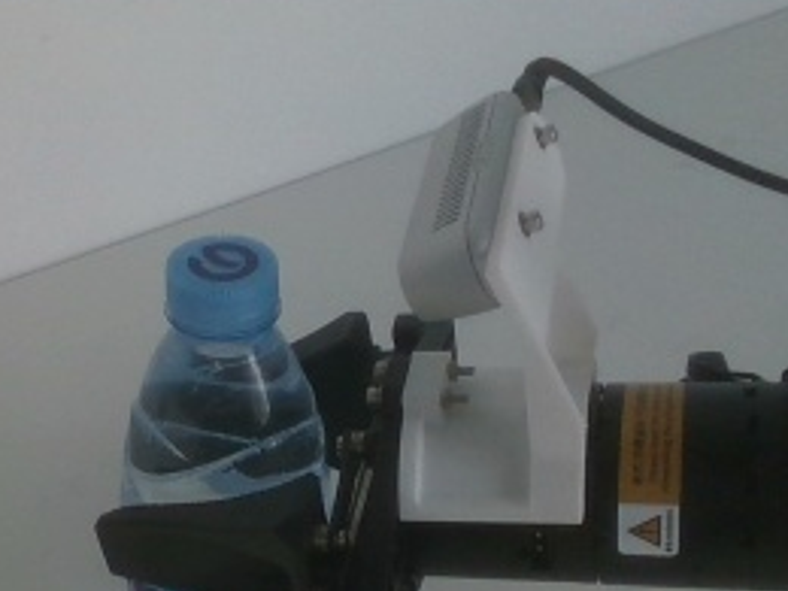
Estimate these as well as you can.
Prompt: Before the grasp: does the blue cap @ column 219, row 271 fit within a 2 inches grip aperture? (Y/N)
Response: Y.

